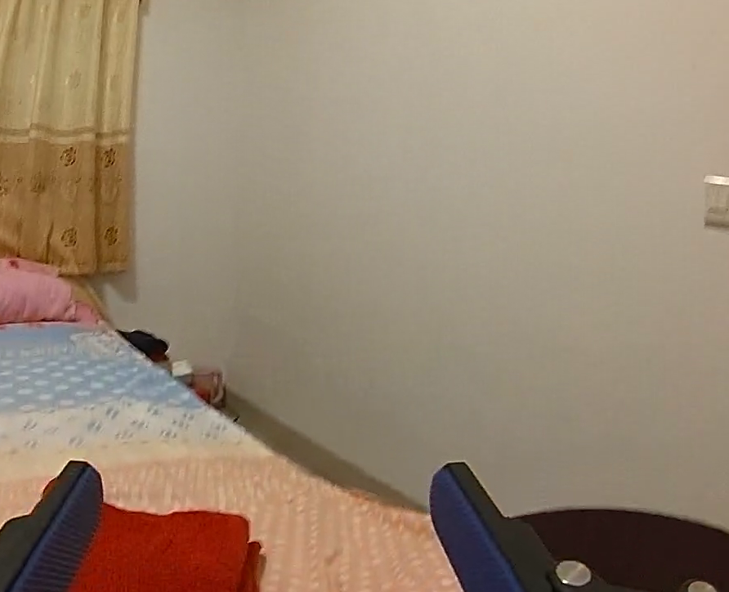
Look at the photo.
[INFO] 3D distance between pixel (558, 269) and the white wall at (504, 177): 0.28 m.
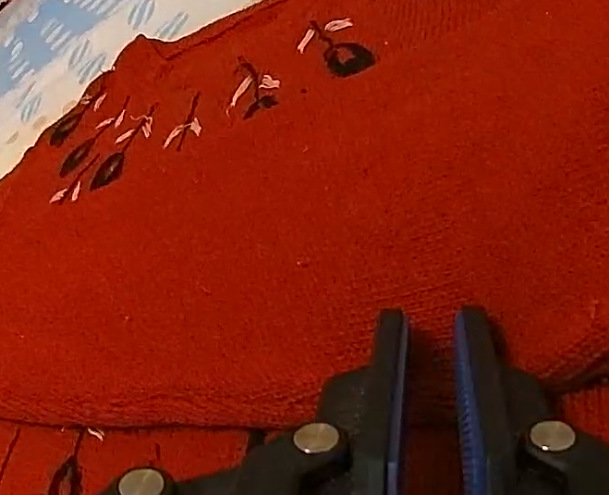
[INFO] 3D distance between pixel (372, 181) and pixel (349, 340): 0.05 m.
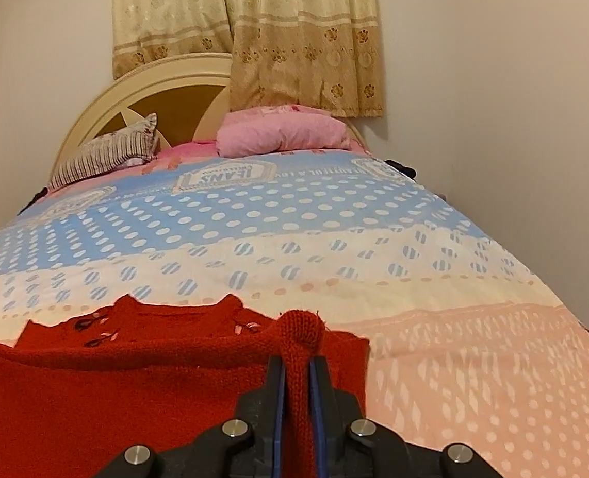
[INFO] 3D distance between the white wall at (548, 134) and pixel (110, 174): 2.03 m.
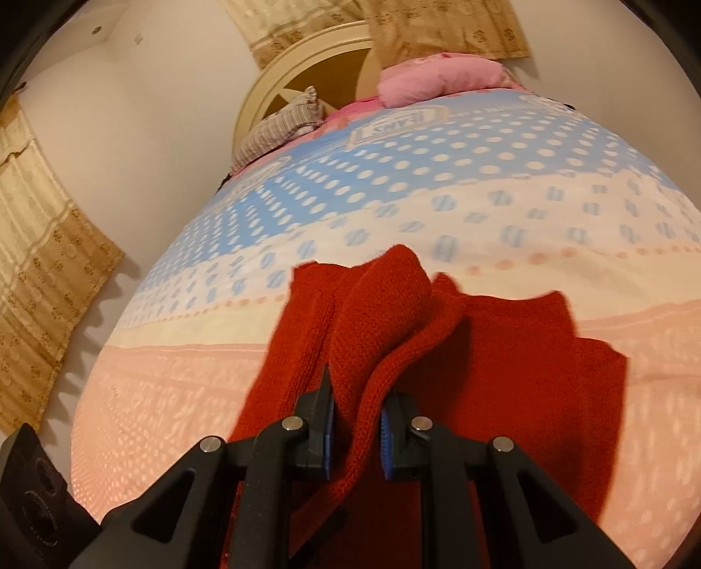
[INFO] 3D distance between the bed at (175, 394) and pixel (350, 433): 0.35 m.
